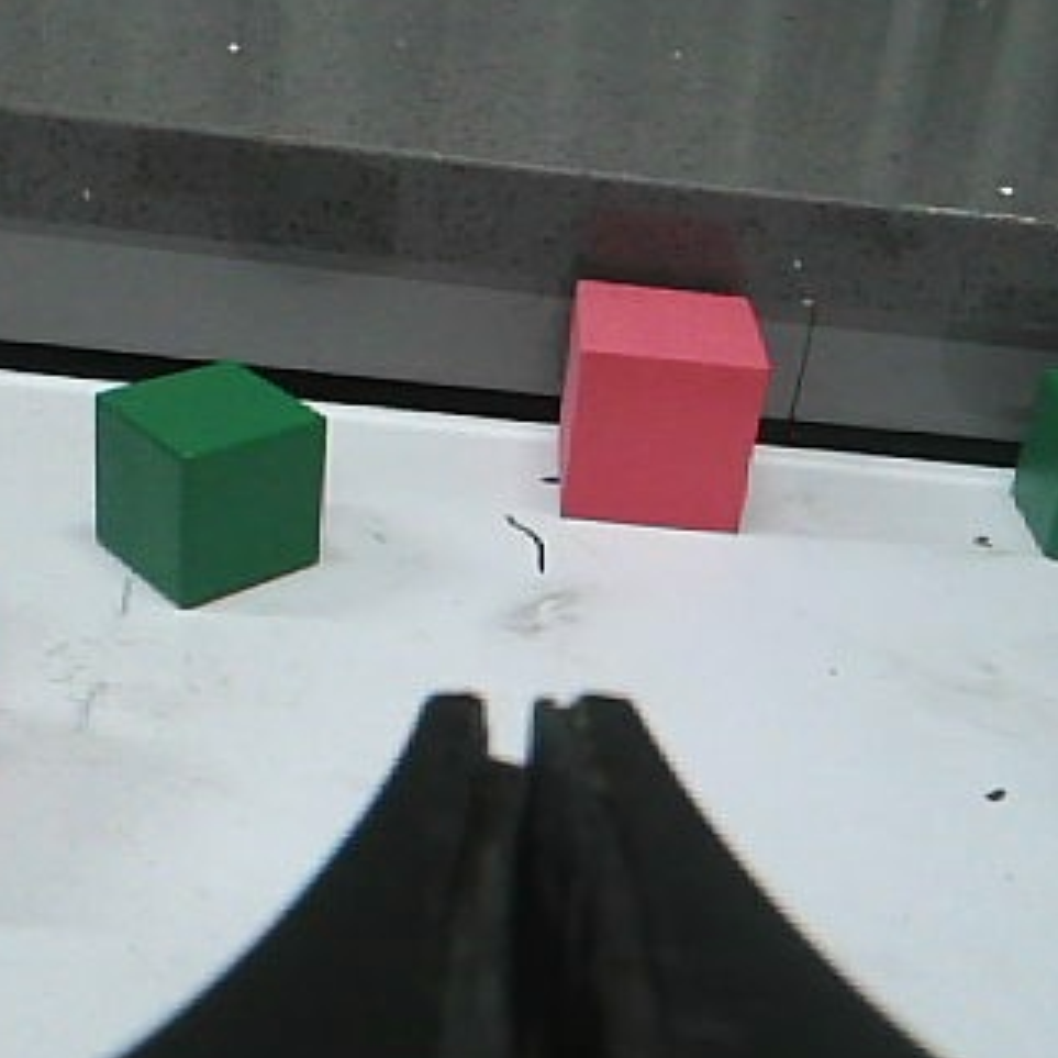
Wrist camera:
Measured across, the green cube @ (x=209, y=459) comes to 6 cm.
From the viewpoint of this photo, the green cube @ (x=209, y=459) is 44 cm away.
